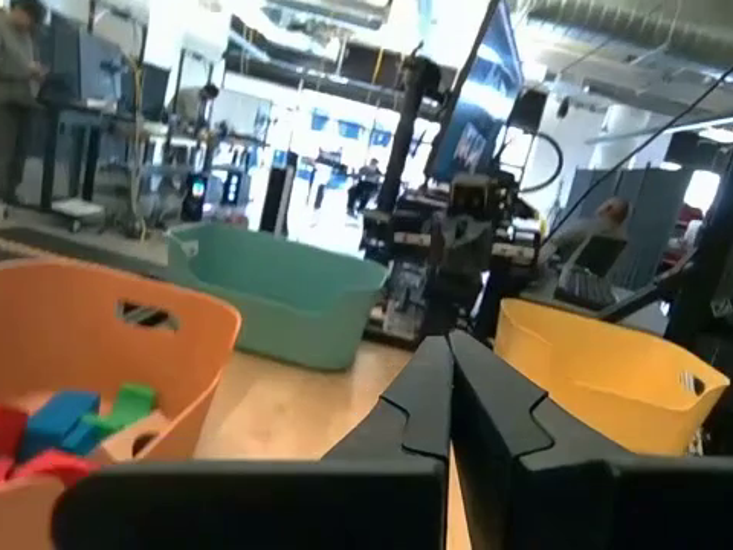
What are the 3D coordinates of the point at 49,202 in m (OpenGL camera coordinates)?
(-2.492, 0.573, -4.051)

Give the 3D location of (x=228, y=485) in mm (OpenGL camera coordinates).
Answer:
(-10, -15, -36)

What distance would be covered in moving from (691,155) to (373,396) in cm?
503.7

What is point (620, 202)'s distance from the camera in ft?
11.957

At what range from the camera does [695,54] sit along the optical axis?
3.947 metres

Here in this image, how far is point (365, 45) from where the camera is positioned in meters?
4.946

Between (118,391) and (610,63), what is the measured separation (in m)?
5.475

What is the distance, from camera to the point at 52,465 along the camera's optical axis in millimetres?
319

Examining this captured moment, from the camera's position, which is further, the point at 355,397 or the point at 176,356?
the point at 355,397

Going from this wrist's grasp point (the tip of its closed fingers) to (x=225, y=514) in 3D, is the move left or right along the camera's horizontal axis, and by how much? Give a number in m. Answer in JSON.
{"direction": "left", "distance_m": 0.028}

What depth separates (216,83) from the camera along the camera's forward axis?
489.1 cm

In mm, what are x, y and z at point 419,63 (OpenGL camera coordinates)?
(133, 524, -1223)

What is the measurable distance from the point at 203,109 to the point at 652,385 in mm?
4900

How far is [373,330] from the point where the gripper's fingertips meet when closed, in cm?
65.9

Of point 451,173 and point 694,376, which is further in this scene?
point 451,173

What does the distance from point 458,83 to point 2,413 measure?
3.496 ft

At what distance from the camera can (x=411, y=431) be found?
0.212ft

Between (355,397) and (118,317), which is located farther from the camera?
(355,397)

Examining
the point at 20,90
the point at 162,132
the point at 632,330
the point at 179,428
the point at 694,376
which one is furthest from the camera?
the point at 162,132

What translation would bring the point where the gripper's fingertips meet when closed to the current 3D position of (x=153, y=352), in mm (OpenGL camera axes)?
(-198, -45, -323)

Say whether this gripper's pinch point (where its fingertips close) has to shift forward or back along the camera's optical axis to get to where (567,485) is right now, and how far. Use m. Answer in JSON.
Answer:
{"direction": "back", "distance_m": 0.064}

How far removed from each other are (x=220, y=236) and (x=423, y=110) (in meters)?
0.698

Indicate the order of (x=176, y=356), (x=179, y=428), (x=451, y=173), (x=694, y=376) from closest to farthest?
1. (x=179, y=428)
2. (x=176, y=356)
3. (x=694, y=376)
4. (x=451, y=173)

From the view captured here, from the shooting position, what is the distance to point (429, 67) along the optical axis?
4.049 ft

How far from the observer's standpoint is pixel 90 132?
4232 mm

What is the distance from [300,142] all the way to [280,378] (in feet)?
15.117

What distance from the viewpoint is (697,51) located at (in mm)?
3927
